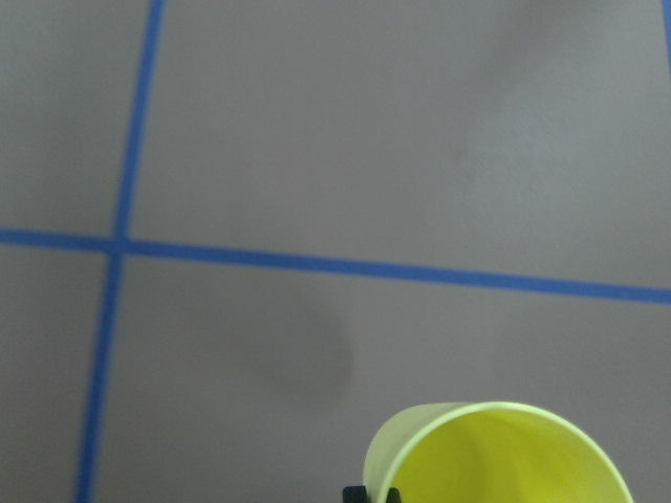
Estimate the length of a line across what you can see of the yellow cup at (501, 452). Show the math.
Physical size: about 8.9 cm
Edge pixels: (368, 452), (603, 452)
Apparent size = 603 - 368 = 235 px
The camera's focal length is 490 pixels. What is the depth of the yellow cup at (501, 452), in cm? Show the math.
Depth = focal length * physical size / apparent size = 490 * 8.9 / 235 = 18.6 cm
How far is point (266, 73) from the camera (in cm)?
36.3
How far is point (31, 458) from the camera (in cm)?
29.1
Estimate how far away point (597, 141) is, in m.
0.37
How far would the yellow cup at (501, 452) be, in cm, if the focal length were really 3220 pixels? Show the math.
Depth = focal length * physical size / apparent size = 3220 * 8.9 / 235 = 121.9 cm
